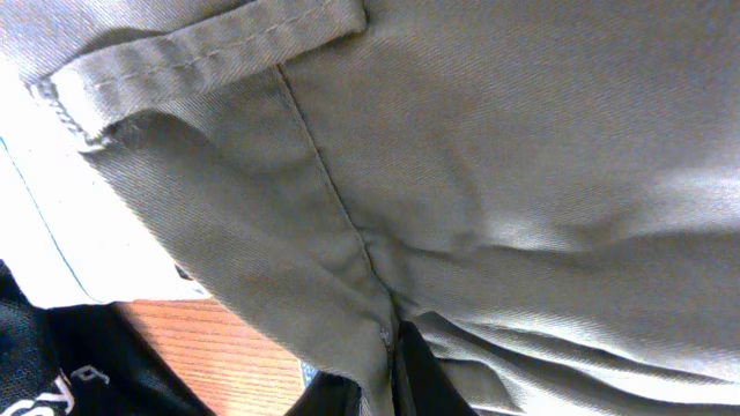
How much further away from here is the spot at (30, 321) than the spot at (298, 69)? (in cm) Round it. About 4 cm
Which is at less depth: the spot at (583, 146) or the spot at (380, 228)? The spot at (583, 146)
Need depth of the spot at (100, 131) from the camera. (in cm) Round it. About 6 cm
